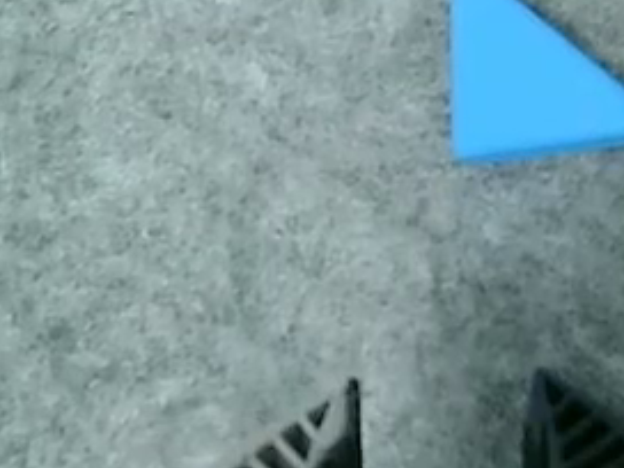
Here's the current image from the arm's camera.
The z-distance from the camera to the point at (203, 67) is 16.6 centimeters.
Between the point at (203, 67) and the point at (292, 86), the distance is 1.6 centimeters.
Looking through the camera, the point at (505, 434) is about 13.5 centimeters away.
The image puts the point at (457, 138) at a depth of 14.3 centimeters.
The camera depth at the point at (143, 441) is 15.5 centimeters.
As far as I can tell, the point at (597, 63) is 14.1 centimeters from the camera.
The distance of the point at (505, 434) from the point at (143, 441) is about 5.3 centimeters.
